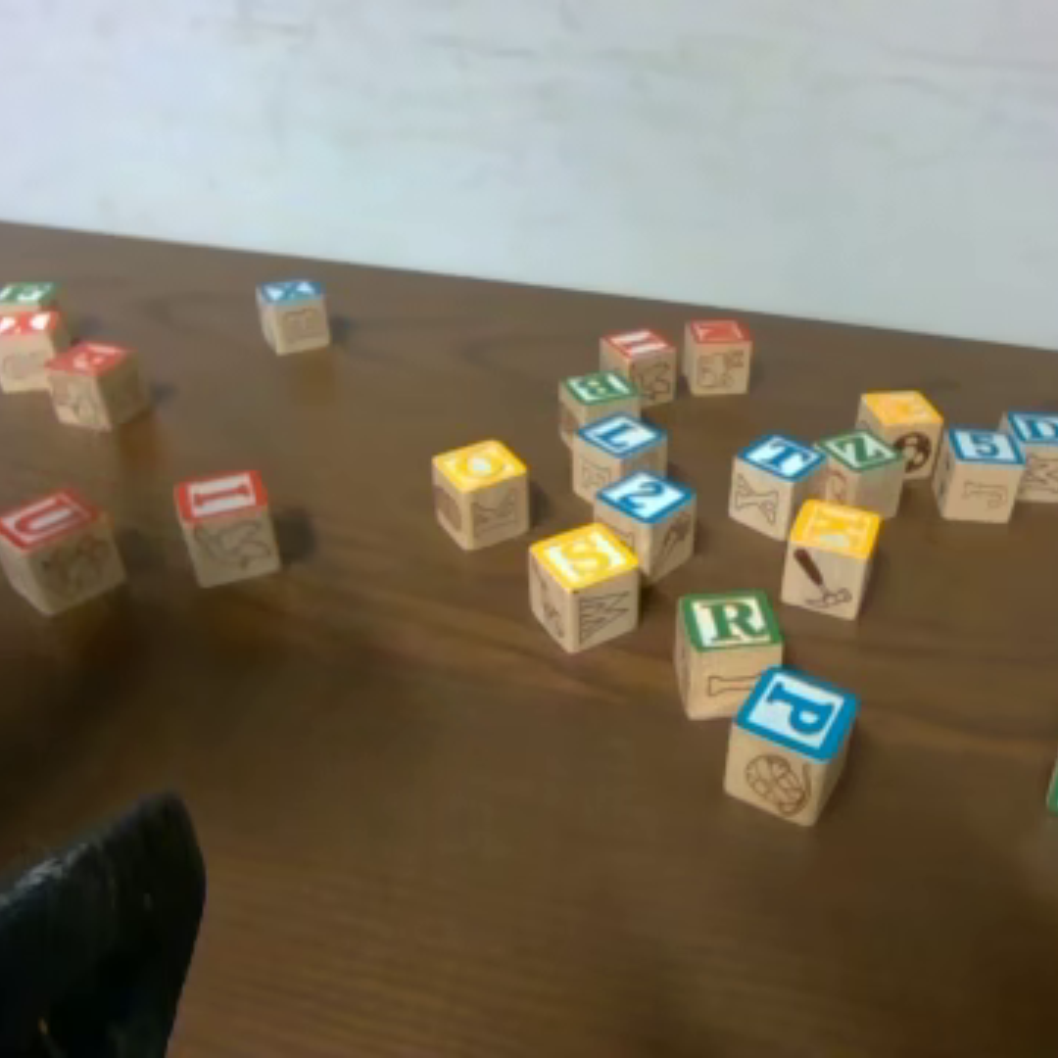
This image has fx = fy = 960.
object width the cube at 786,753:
32 millimetres
